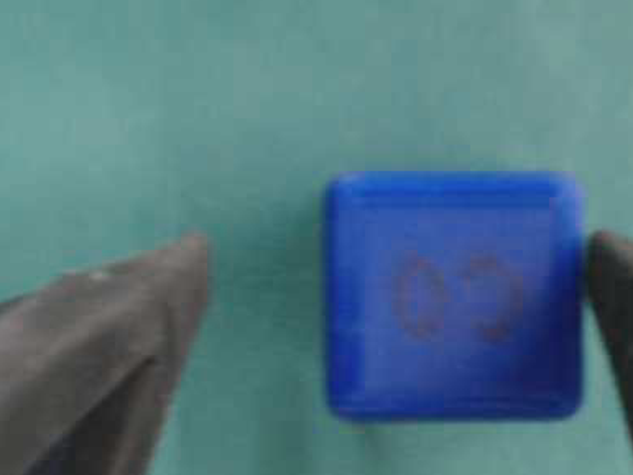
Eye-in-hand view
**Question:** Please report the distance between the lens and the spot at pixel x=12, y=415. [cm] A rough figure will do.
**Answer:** Around 10 centimeters

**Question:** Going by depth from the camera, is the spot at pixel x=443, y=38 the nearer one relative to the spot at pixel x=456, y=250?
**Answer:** No

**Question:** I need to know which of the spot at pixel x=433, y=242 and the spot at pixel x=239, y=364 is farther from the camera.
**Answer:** The spot at pixel x=239, y=364

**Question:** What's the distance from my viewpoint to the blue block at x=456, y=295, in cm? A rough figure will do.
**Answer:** Around 15 centimeters

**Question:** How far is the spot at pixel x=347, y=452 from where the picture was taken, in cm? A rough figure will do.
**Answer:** Around 19 centimeters

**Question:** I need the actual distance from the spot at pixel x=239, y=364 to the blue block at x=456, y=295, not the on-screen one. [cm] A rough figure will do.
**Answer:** Around 6 centimeters

